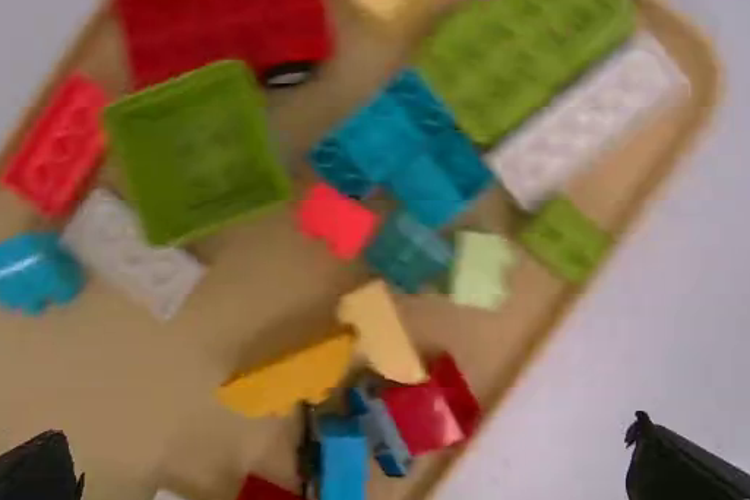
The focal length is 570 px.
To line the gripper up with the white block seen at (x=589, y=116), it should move 109 mm to the right and 14 mm up.
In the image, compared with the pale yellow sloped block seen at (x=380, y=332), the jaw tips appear lower.
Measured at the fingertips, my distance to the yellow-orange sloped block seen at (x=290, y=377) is 157 mm.
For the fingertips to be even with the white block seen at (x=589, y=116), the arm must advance 190 mm.
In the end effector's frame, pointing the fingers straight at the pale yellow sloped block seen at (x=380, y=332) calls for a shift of 13 mm to the right and 67 mm down.
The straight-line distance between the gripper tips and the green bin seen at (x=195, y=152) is 179 mm.
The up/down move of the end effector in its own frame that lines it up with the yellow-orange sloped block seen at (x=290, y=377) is 86 mm down.
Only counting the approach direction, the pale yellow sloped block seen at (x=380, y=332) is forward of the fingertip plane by 137 mm.
